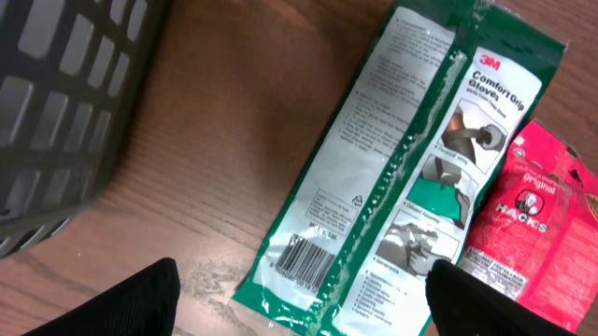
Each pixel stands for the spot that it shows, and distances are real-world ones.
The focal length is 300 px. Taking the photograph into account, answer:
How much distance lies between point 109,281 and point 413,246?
0.23 meters

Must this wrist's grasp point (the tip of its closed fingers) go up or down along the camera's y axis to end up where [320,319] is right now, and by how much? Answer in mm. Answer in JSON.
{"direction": "down", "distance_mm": 79}

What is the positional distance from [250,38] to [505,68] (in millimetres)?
199

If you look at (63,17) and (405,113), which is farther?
(405,113)

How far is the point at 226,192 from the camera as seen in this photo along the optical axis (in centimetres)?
23.6

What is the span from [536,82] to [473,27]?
6.6 cm

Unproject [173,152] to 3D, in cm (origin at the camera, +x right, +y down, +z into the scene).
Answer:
(-9.9, -1.3, 23.5)

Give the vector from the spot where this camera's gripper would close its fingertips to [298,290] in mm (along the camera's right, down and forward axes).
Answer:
(-1, 57, 129)

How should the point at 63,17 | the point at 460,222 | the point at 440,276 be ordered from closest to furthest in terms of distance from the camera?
the point at 440,276, the point at 63,17, the point at 460,222

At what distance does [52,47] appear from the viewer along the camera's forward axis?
4.91 inches

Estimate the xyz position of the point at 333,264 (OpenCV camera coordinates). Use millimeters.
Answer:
(24, 71, 226)

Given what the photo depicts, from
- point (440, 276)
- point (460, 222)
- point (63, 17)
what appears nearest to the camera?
point (440, 276)

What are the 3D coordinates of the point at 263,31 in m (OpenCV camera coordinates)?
(-0.030, -0.110, 0.242)

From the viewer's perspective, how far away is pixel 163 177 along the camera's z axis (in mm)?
234

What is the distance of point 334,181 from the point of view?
23.0cm

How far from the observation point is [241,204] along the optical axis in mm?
237

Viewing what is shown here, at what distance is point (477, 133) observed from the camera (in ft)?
0.74

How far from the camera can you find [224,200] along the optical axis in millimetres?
236

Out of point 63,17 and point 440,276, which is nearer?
point 440,276

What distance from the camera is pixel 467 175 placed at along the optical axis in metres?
0.23

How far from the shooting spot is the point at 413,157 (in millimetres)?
228

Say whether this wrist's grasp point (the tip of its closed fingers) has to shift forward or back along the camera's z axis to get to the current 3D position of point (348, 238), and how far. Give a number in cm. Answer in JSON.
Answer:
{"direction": "forward", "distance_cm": 13.2}

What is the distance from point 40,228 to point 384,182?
217mm

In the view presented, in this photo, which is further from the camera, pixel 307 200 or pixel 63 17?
pixel 307 200

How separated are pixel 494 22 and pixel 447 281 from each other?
243 mm

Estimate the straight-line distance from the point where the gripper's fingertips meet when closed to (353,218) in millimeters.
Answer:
139

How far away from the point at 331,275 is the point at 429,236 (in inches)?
3.08
